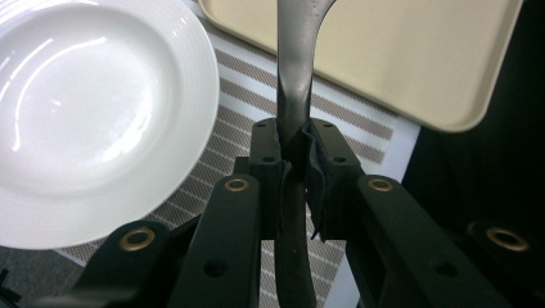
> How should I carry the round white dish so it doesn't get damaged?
Gently, keeping it level
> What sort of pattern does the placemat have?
The placemat has a striped pattern.
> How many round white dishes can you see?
There is one round white dish.
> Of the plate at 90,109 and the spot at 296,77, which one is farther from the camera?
The plate
